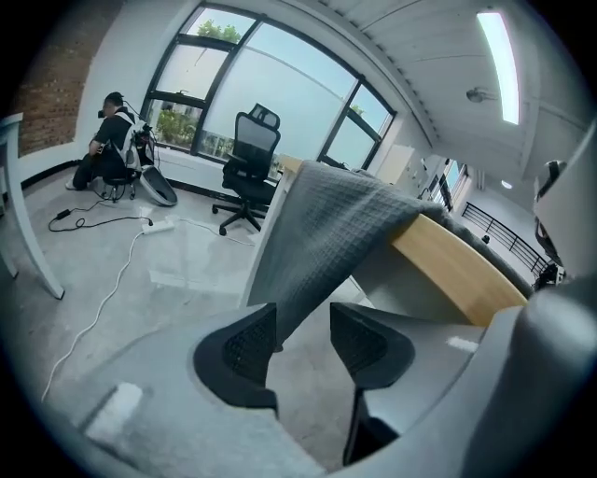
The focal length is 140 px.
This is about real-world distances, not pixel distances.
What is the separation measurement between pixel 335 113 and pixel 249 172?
1558 mm

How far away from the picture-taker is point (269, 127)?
3.849 feet

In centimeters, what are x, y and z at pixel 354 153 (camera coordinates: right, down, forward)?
(90.9, -135.9, 208.4)

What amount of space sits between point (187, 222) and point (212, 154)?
1.095 m

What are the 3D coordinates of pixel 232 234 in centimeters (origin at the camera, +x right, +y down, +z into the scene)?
(-59.0, 0.2, 115.3)

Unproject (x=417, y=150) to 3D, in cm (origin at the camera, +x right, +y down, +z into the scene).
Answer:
(228.3, -164.1, 203.2)

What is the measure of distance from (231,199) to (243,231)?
0.651 m

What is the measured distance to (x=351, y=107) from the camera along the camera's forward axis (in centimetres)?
164.3

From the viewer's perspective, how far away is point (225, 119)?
4.324 feet

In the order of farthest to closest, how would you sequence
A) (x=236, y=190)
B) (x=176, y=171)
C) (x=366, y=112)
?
(x=366, y=112) → (x=176, y=171) → (x=236, y=190)

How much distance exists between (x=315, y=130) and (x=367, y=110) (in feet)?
3.413

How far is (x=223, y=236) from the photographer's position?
3.590ft

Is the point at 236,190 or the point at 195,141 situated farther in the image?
the point at 195,141

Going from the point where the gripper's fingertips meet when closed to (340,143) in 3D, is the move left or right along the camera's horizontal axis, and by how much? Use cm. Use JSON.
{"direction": "right", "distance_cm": 62.0}

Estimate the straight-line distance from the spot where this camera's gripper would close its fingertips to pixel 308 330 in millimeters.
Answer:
818

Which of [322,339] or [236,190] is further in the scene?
[236,190]

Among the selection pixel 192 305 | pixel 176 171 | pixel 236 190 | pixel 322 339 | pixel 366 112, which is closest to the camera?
pixel 192 305

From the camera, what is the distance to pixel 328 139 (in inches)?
71.59

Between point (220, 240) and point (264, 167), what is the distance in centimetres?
84.4

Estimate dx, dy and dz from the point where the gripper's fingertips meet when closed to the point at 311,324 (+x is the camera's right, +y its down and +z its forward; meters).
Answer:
(0.056, 0.501, 0.668)

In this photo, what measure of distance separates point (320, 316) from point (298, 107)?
2325 mm

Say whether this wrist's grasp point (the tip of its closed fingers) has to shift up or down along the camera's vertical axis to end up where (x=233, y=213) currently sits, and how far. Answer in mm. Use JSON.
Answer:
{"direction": "up", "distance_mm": 291}

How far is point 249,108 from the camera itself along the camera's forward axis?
1341 mm

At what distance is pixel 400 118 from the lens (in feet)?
5.526

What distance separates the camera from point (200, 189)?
1428 millimetres

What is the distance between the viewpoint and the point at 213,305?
2.040 feet

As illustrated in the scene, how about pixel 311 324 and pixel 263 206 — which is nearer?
pixel 311 324
